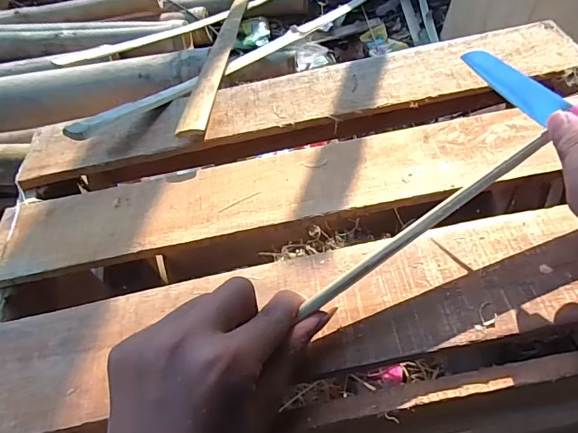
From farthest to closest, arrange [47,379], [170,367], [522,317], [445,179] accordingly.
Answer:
[445,179], [47,379], [522,317], [170,367]

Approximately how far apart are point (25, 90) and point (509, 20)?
2.439 feet

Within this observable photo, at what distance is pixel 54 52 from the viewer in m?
0.898

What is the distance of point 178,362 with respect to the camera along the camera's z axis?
202 millimetres

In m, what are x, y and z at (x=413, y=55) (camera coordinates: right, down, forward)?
(0.136, -0.175, 0.469)

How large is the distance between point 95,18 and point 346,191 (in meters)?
0.936

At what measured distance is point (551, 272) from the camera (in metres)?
0.284

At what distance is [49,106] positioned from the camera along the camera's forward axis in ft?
1.983

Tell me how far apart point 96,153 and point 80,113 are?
0.200m

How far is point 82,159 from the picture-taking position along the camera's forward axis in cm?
44.4

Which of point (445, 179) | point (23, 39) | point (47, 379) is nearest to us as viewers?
point (47, 379)

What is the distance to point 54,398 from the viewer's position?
0.955 ft

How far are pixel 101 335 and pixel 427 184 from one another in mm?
270

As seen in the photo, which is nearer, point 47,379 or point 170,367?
point 170,367

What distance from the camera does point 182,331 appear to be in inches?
8.22

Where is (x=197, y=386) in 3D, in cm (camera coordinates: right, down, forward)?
(-4.0, 7.5, 19.8)

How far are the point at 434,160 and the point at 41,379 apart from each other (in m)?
0.337

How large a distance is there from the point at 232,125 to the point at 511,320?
0.303 m

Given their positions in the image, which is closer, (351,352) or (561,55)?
(351,352)

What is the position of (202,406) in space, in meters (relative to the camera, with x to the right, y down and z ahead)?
(-0.038, 0.084, 0.198)

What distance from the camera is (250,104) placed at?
0.460m

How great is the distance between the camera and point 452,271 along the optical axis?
0.298 metres

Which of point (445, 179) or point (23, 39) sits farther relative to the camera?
point (23, 39)
